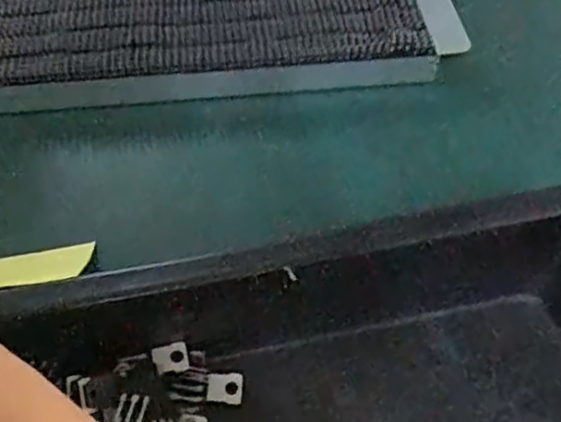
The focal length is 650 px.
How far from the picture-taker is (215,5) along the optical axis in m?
0.490

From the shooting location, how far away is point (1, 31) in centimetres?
45.8

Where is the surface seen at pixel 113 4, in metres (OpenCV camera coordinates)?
(-0.129, -0.160, 0.487)

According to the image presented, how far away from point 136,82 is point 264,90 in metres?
0.092

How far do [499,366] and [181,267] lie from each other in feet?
0.564

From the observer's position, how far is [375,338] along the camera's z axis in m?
0.350

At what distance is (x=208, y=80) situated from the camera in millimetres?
456

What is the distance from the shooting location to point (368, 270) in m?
0.353

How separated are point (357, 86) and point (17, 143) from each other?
0.250 meters

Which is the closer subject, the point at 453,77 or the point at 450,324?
the point at 450,324

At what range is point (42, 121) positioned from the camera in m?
0.454

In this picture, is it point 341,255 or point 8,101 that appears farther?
point 8,101

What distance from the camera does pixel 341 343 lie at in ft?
1.139

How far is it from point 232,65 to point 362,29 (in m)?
0.101

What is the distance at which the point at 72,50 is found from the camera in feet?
1.487

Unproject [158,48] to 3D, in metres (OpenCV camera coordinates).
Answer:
(-0.088, -0.117, 0.458)

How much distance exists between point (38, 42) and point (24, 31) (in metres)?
0.017

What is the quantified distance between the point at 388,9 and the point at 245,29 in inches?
4.30

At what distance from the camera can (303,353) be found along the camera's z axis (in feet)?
1.123

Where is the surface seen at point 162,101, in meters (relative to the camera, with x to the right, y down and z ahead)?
(-0.085, -0.079, 0.458)

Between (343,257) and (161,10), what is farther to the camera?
(161,10)
